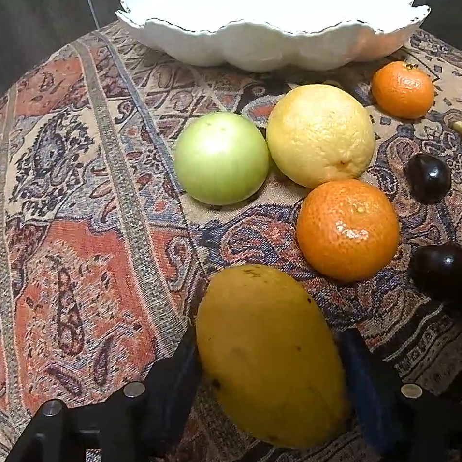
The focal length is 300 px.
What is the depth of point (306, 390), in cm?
8.8
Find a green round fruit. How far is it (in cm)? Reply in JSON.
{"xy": [222, 158], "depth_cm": 12.8}
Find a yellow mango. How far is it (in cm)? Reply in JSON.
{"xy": [271, 355], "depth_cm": 9.0}
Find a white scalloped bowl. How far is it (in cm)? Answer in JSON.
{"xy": [276, 50], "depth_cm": 15.3}
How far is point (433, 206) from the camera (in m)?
0.159
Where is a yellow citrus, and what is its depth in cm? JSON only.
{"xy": [320, 136], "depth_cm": 12.1}
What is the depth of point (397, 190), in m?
0.161
